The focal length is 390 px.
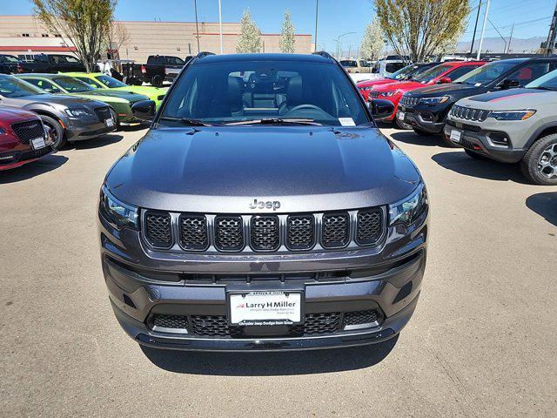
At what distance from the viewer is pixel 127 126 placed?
39.1ft

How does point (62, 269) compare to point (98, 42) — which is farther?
point (98, 42)

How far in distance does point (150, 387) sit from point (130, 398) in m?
0.12

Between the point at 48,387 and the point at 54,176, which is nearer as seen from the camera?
the point at 48,387

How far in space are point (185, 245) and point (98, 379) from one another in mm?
1100

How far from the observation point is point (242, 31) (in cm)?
5928

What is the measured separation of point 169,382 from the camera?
7.21ft

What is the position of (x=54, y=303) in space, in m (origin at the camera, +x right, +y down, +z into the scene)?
(-1.70, 0.72, 2.93)

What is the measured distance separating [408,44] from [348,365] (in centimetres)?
2340

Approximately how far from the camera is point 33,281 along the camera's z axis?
3.22 m

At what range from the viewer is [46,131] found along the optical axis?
6.90 meters

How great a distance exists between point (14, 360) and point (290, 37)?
71.0 meters

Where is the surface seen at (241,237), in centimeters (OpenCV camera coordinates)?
(-17, 13, 177)

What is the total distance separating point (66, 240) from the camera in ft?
13.1

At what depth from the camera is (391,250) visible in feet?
6.07

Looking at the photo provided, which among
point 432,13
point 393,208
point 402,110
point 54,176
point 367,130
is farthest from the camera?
point 432,13

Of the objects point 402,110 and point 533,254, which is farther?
point 402,110

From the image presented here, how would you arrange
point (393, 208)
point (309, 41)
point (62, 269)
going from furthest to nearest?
1. point (309, 41)
2. point (62, 269)
3. point (393, 208)

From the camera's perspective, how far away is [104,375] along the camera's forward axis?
224 centimetres

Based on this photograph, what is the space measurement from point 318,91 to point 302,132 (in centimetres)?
77

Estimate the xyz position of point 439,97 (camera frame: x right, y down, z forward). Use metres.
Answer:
(3.48, -2.41, 8.30)

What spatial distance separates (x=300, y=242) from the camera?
5.88 ft

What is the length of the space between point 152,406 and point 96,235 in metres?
2.54
